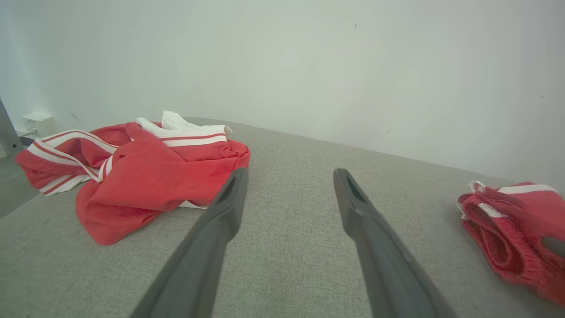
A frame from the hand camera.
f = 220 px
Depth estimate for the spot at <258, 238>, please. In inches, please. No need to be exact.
9 inches.
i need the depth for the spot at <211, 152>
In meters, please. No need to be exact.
0.28 meters.
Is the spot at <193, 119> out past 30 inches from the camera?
No.
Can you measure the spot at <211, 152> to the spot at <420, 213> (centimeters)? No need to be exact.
30 centimeters.
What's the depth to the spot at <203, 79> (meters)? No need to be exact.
0.61 meters.
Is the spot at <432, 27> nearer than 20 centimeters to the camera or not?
No.
